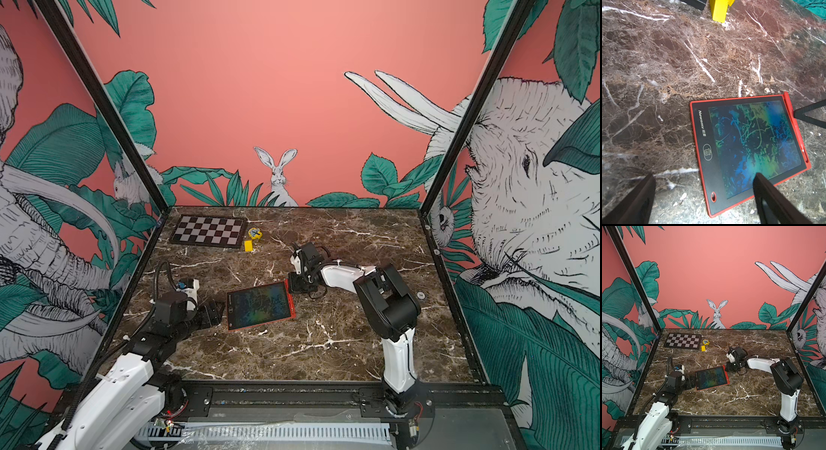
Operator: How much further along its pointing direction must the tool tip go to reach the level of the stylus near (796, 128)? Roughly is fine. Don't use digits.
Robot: Fifteen centimetres.
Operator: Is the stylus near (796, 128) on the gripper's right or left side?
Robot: Right.
